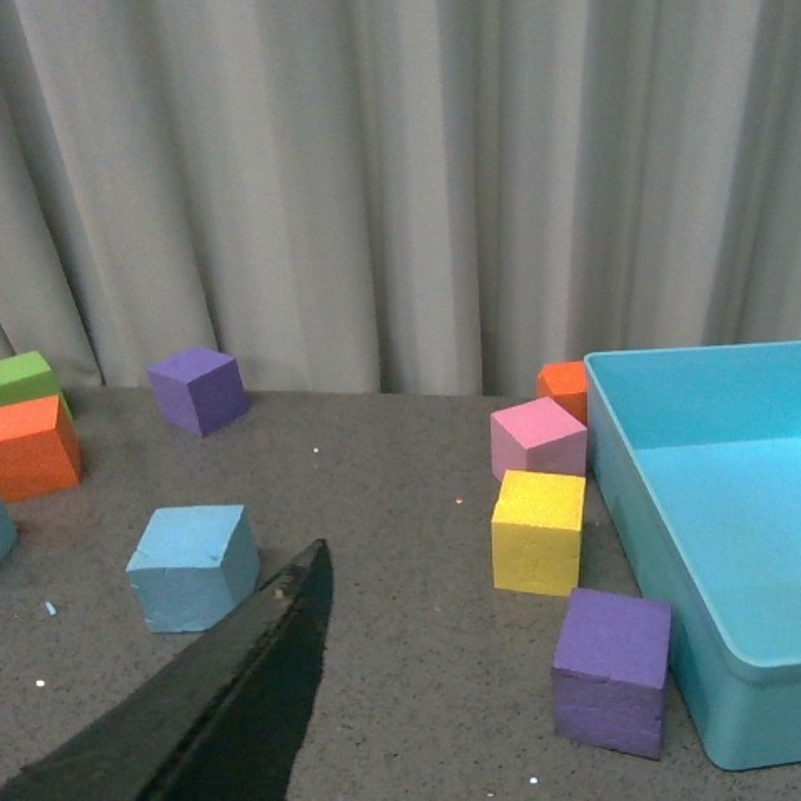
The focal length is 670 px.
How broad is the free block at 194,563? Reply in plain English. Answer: Something like 8.7 cm.
